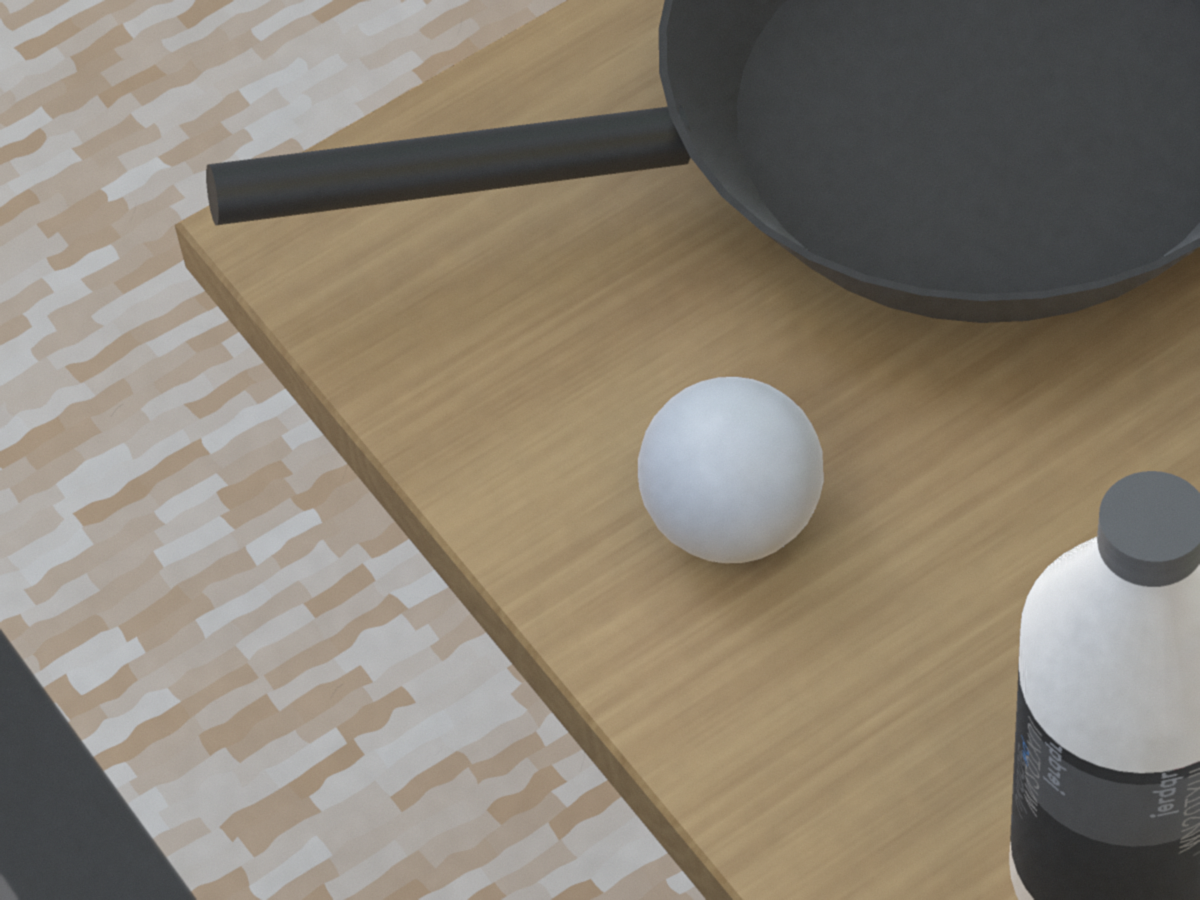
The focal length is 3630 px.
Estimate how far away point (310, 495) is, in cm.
218.2
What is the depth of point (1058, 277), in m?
1.29
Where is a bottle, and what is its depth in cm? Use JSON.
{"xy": [1113, 707], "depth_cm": 102.7}
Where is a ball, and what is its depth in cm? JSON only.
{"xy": [730, 470], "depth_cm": 119.3}
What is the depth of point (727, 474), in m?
1.19
